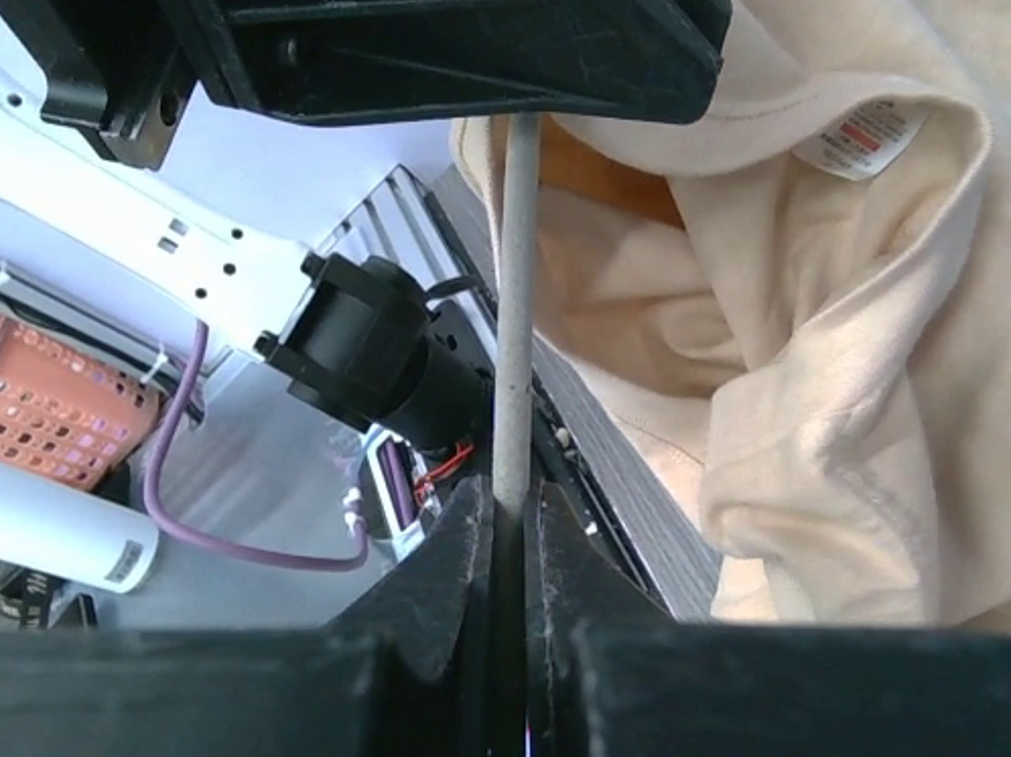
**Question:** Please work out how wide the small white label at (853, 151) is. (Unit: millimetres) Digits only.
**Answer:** 15

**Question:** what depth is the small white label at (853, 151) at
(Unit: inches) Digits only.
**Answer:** 7.5

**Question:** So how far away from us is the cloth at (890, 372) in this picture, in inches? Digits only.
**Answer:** 7.2

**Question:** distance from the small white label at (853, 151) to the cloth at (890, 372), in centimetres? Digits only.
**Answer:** 5.4

